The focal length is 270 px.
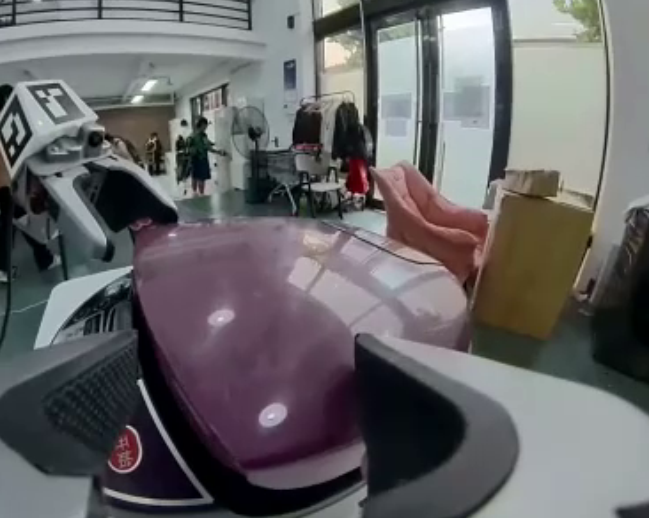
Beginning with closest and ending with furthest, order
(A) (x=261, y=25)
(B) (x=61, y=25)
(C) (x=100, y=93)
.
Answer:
(B) (x=61, y=25), (A) (x=261, y=25), (C) (x=100, y=93)

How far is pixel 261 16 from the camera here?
3357mm

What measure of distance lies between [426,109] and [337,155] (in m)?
1.148

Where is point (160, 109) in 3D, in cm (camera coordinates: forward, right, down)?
(501.9, -386.6, -364.8)

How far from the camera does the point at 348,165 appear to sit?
3226mm

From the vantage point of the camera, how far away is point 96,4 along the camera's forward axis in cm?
174.9

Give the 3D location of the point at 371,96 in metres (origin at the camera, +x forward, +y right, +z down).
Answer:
(3.113, 0.696, -2.005)

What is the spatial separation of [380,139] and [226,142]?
294.9cm

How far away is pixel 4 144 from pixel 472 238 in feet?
5.434

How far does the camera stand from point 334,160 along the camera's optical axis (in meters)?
3.223

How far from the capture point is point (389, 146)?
3.254m

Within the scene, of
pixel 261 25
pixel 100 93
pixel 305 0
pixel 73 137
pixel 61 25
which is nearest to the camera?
pixel 73 137

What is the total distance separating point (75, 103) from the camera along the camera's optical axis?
164mm

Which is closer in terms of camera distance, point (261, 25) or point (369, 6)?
point (369, 6)

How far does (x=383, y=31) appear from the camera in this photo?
2647 millimetres

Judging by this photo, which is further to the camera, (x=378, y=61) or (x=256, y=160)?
(x=256, y=160)

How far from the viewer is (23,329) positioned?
1116 mm

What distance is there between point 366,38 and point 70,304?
3864 mm

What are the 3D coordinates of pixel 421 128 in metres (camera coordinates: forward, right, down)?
(2.880, 1.159, -1.410)

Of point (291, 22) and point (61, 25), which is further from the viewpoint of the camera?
point (291, 22)

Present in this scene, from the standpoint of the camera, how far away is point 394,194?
5.074 feet

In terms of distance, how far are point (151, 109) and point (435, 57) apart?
239.28 inches

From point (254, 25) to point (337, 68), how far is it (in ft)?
6.307
